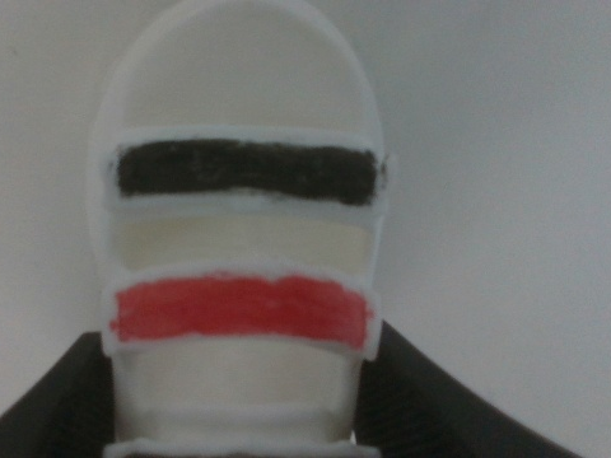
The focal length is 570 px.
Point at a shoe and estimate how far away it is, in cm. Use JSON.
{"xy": [237, 242], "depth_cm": 8.5}
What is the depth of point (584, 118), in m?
0.114
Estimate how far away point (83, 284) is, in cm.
13.0
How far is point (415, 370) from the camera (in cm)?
9.5
